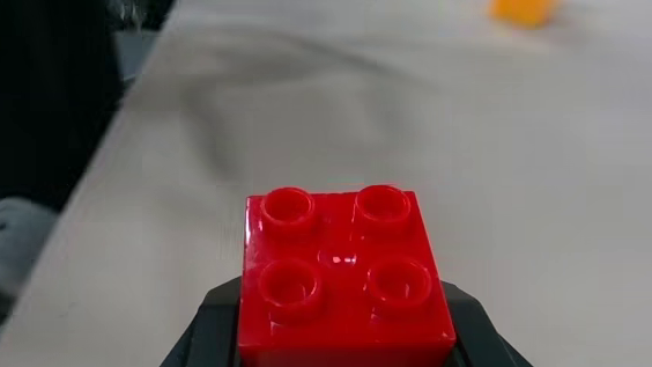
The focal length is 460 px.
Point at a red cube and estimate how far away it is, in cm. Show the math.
Pixel: (345, 316)
Opposite edges: (240, 311), (445, 306)
Size in the image = √((445 - 240)² + (311 - 306)²) = 205 px
Actual size ≈ 3.1 cm
Distance = focal length · actual size / size in the image = 460 · 3.1 / 205 = 7.0 cm
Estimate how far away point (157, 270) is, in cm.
15.7
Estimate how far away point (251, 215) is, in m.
0.082
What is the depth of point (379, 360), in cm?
6.8
